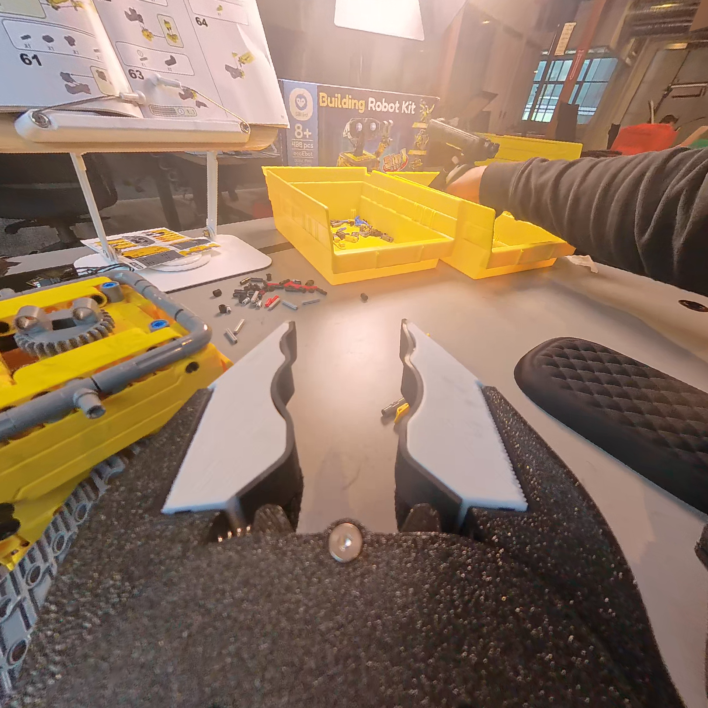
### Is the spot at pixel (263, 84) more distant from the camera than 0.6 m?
No

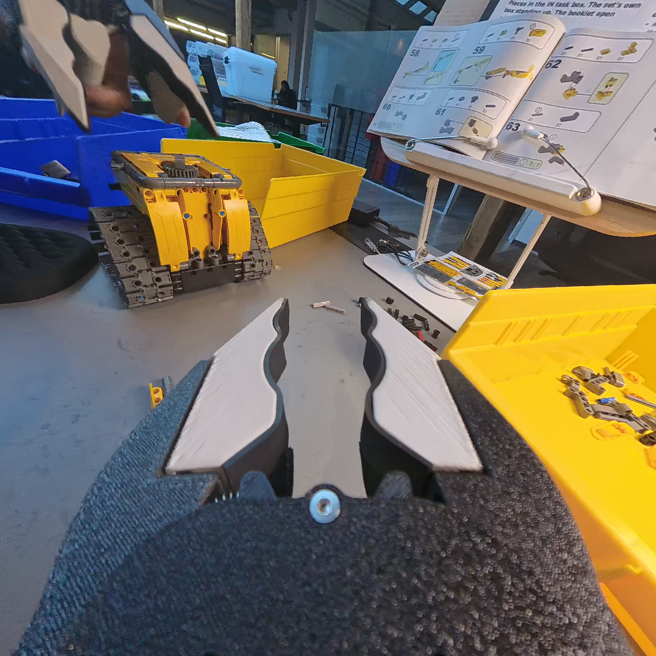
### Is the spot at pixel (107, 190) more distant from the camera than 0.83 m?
No

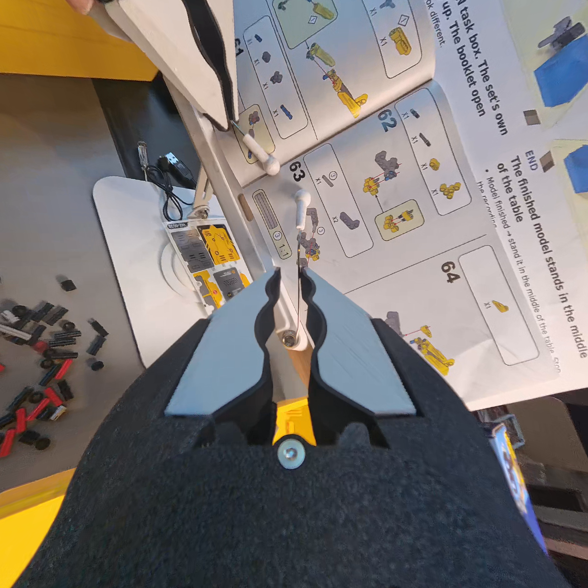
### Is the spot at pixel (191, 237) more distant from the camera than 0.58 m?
No

